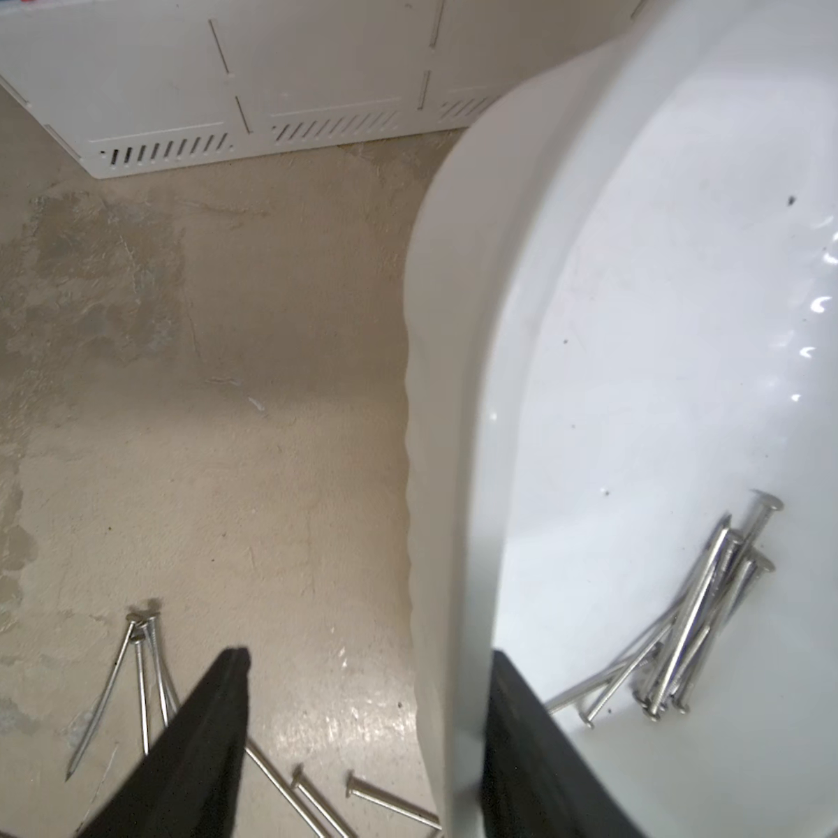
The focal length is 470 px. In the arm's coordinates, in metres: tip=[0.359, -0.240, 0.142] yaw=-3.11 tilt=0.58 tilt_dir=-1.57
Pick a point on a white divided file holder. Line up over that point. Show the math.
White divided file holder: pixel (151, 88)
Spot straight below the gripper: (366, 554)
Error right in the picture ≈ -0.083 m
Error up in the picture ≈ 0.179 m
Picture right, in the arm's axes = (cos(yaw), sin(yaw)) = (cos(-3.11), sin(-3.11)) = (-1.000, -0.032)
Picture up, in the arm's axes = (-sin(yaw), cos(yaw)) = (0.032, -1.000)
Move = error right · picture right + error up · picture up = -0.083 · (-1.000, -0.032) + 0.179 · (0.032, -1.000) = (0.089, -0.176) m
New position = tip + move = (0.359, -0.240) + (0.089, -0.176) = (0.448, -0.416) m
Length of the move = √(0.089² + (-0.176)²) = 0.197 m
Lined up before moving (within 0.02 m)? 0.197 ≥ 0.02, so no
